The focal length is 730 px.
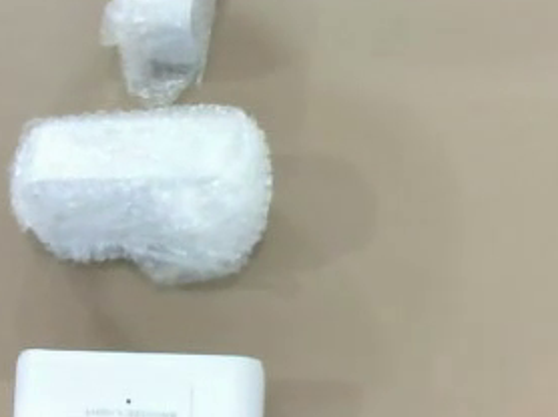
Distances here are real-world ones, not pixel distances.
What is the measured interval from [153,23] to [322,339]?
0.230 meters

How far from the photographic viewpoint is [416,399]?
0.430 meters

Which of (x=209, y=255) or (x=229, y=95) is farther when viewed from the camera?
(x=229, y=95)

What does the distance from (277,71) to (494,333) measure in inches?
9.47

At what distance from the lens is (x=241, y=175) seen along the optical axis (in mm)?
400

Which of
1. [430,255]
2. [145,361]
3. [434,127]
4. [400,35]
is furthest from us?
[400,35]

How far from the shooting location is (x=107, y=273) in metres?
0.464

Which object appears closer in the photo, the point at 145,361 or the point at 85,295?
the point at 145,361

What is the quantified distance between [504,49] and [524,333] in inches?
8.82

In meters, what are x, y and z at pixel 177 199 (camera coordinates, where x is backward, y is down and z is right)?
(-0.399, -0.005, -0.055)

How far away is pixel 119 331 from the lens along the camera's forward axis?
0.448m

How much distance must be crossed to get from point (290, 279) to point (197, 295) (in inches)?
2.34

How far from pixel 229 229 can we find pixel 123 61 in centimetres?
17.0

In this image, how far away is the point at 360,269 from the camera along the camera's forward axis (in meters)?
0.466

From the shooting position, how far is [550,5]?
56.3 centimetres

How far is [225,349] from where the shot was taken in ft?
1.455

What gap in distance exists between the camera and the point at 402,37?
545 millimetres

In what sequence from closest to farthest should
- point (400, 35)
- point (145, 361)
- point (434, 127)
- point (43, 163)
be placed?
point (145, 361), point (43, 163), point (434, 127), point (400, 35)

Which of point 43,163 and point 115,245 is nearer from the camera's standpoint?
point 43,163

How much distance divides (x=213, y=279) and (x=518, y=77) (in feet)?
0.906

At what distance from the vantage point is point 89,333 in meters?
0.447

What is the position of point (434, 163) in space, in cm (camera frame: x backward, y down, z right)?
(-49.9, -3.2, 10.8)

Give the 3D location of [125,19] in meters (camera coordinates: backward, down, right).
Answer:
(-0.461, -0.125, -0.098)
